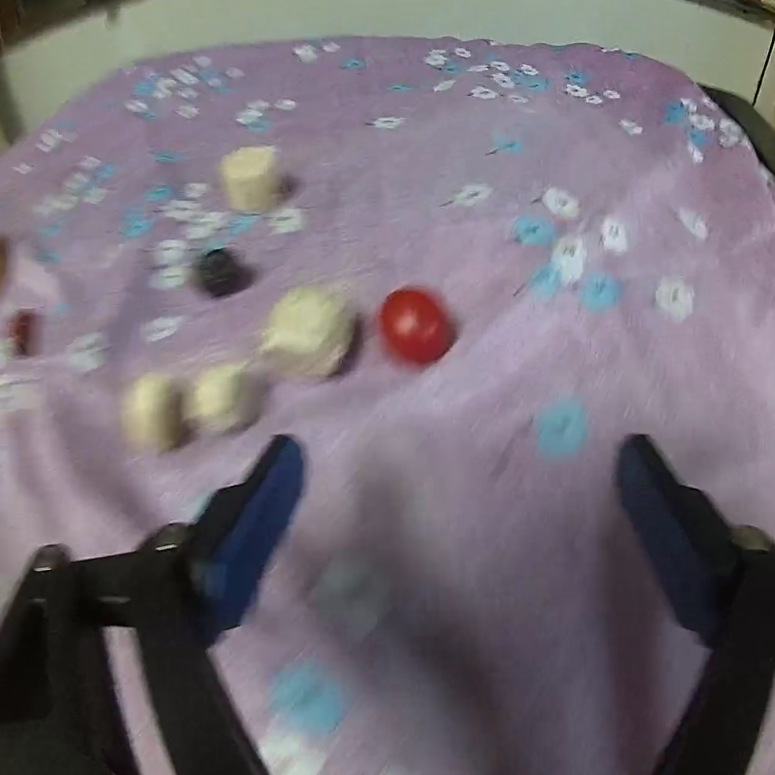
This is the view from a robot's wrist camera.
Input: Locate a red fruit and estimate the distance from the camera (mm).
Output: column 414, row 324, 172 mm
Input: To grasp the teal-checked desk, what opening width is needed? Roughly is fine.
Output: I don't see the teal-checked desk anywhere in the frame.
